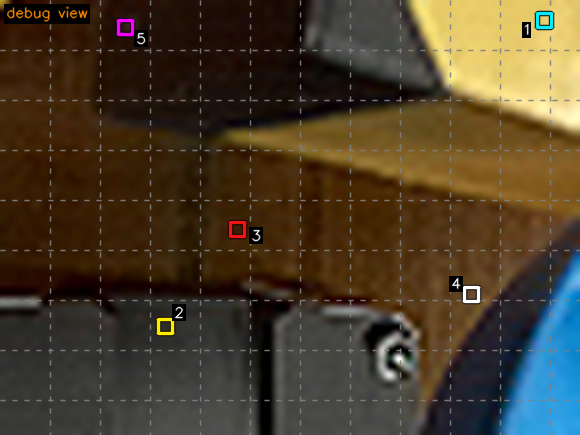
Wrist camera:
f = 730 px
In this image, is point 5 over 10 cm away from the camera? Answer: yes
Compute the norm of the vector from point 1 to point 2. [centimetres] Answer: About 61.8 cm.
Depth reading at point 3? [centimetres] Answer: The depth is 108.6 cm.
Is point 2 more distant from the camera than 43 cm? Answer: yes
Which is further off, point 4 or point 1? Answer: Point 4 is further away.
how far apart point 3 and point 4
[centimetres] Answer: Estimated: 53.1 cm.
